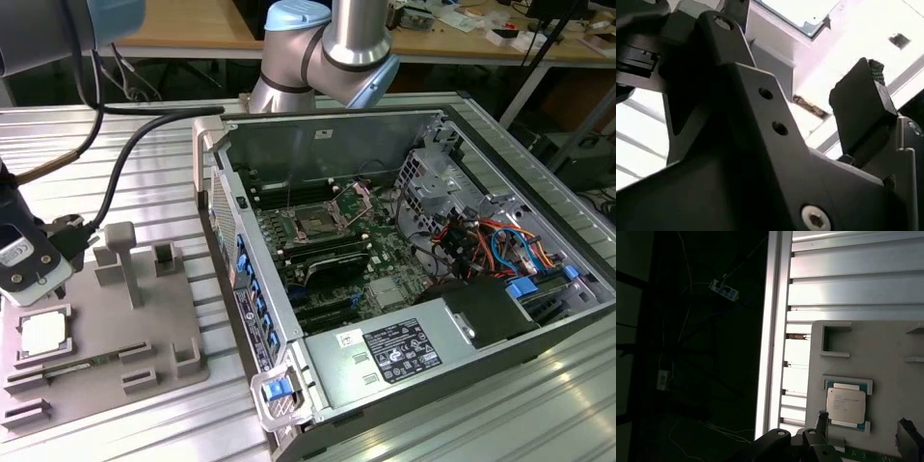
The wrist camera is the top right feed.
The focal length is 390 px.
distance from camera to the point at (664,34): 10.8 cm
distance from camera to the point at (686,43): 11.0 cm
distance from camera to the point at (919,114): 132.6 cm
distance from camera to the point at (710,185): 7.3 cm
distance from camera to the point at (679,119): 11.2 cm
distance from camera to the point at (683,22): 11.6 cm
